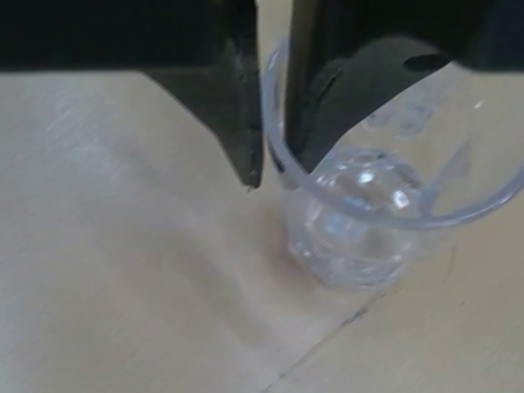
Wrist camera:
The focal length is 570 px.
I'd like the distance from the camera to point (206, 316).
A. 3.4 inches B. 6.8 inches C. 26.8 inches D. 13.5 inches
B.
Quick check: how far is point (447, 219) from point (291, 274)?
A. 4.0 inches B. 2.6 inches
B.
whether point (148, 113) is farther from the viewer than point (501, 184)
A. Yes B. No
B.
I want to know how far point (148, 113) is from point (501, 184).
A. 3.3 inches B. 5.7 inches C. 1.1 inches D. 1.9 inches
B.
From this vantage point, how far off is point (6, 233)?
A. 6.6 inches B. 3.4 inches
A.
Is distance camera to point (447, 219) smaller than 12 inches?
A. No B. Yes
B.
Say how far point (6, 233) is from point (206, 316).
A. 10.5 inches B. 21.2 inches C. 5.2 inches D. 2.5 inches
D.
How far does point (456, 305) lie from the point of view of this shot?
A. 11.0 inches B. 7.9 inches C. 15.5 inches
B.
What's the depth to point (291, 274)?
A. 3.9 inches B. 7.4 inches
B.
